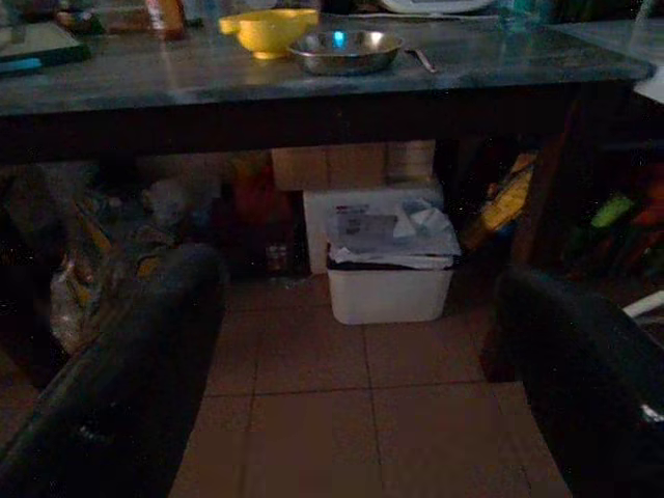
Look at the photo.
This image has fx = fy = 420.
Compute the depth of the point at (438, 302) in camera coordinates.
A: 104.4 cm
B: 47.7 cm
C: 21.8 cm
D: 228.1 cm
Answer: A: 104.4 cm
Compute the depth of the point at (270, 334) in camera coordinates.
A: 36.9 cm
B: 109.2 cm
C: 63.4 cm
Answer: B: 109.2 cm
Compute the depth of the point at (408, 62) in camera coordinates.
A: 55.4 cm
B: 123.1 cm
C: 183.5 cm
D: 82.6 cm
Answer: A: 55.4 cm
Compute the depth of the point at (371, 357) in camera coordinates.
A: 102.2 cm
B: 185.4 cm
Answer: A: 102.2 cm
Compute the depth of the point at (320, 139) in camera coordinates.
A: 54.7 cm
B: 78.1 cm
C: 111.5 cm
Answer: A: 54.7 cm
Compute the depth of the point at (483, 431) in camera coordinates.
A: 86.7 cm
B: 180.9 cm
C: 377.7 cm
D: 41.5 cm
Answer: A: 86.7 cm
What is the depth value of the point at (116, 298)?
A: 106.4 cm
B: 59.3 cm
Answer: A: 106.4 cm
